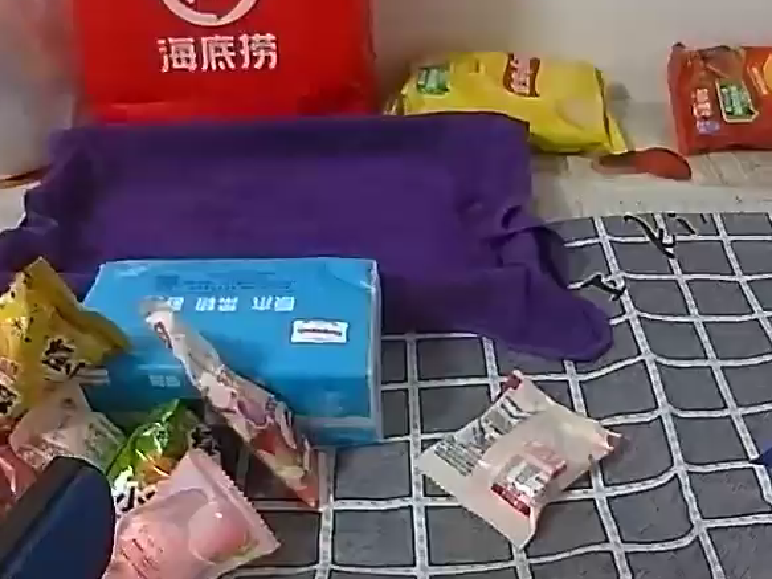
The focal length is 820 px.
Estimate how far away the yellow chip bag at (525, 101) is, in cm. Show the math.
Real size ~ 16.8 cm
Endpoints: (401, 87), (610, 112)
Size in the image = sqrt((610 - 401)**2 + (112 - 87)**2) = 210 px
Distance from the camera = focal length * real size / size in the image = 820 * 16.8 / 210 = 65.6 cm
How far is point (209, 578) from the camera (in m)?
0.300
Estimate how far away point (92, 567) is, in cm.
9.3
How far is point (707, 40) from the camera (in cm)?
72.8
